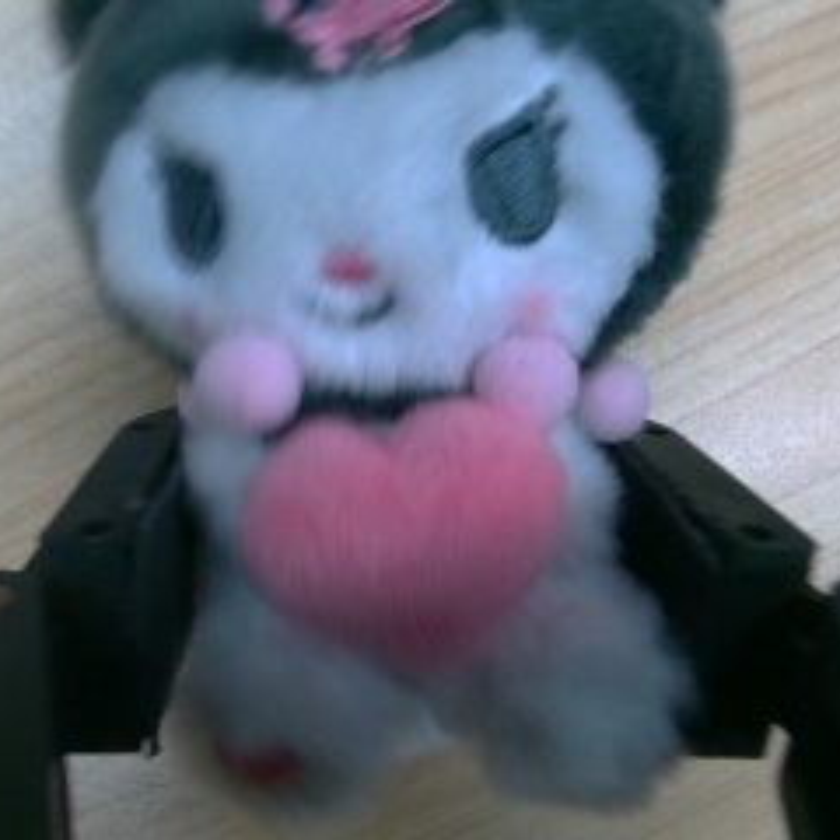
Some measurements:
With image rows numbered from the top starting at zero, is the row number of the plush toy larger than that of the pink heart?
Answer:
no
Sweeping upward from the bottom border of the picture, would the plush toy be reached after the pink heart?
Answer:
yes
